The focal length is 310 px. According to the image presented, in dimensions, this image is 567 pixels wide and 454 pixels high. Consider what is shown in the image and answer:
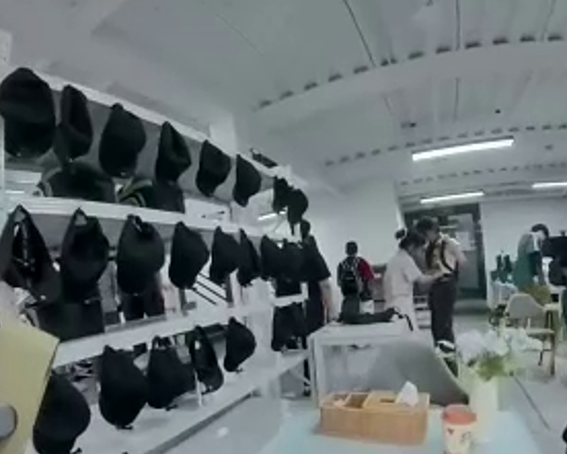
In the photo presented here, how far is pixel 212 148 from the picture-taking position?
1.490 m

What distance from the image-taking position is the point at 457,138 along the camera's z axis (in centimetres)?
444.0

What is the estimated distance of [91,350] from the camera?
2.462 ft

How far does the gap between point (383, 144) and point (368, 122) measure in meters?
0.826

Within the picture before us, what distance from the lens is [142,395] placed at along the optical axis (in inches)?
29.49

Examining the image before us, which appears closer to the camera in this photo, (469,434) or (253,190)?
(469,434)

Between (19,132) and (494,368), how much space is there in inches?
52.21

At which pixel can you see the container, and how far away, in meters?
(25,368), 0.171 meters

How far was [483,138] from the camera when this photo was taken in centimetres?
438.0

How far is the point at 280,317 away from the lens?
1775 mm

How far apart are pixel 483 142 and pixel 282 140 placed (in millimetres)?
2378

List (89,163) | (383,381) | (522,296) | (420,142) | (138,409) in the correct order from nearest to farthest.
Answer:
(138,409), (89,163), (383,381), (522,296), (420,142)

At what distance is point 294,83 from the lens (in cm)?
304.0

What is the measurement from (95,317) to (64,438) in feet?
1.669

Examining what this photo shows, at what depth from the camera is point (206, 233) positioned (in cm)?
143.7

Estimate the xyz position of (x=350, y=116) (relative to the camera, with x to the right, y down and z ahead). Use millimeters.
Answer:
(753, -1271, 3709)

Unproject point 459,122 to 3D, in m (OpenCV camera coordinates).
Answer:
(2.201, -1.430, 3.962)

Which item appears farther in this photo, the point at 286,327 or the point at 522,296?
the point at 522,296
